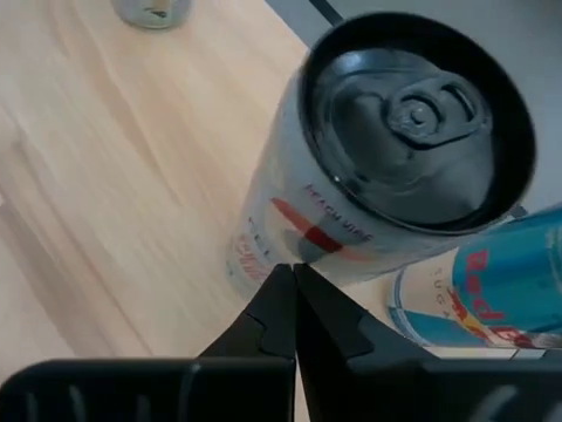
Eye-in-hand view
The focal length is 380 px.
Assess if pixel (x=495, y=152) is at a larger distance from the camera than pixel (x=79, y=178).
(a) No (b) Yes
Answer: a
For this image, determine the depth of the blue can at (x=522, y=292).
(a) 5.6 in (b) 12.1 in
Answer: a
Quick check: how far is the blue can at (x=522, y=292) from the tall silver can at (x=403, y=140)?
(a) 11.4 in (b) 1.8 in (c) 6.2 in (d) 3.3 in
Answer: d
